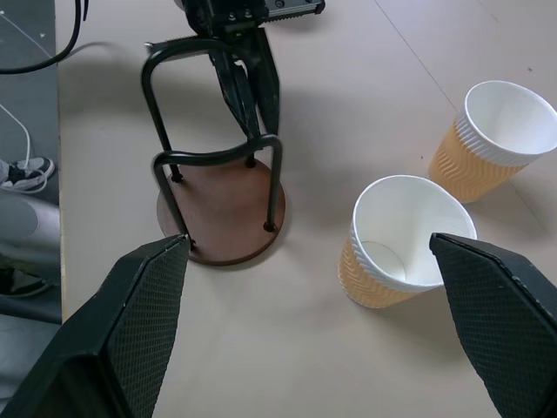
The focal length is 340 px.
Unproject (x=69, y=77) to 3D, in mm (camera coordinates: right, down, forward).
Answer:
(-211, -136, 350)

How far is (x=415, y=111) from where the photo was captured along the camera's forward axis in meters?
0.361

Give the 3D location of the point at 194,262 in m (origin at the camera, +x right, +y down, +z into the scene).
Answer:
(-0.063, 0.042, 0.270)

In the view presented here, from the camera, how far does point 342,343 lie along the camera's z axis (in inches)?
9.85

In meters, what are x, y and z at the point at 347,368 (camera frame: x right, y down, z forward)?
(0.052, 0.113, 0.242)

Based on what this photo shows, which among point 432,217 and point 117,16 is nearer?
point 432,217

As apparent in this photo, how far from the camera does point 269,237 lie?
0.277 meters

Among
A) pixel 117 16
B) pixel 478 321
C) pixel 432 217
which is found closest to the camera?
pixel 478 321

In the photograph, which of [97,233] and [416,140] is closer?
[97,233]

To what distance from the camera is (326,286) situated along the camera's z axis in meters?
0.269

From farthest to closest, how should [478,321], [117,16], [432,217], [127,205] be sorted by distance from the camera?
[117,16] → [127,205] → [432,217] → [478,321]

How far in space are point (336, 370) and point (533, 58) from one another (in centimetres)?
44.1

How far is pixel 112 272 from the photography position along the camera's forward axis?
74 millimetres

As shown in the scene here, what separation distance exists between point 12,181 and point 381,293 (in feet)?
4.627

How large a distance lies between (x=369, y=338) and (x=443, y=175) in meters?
0.157

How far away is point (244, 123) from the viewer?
8.96 inches

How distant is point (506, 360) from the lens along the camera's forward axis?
0.070 meters

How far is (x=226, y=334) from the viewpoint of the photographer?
9.67 inches

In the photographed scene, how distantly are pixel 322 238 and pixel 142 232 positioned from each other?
148mm

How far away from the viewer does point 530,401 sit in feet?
0.208

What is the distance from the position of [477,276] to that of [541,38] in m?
0.522

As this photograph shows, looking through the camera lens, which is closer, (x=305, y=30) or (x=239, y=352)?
(x=239, y=352)
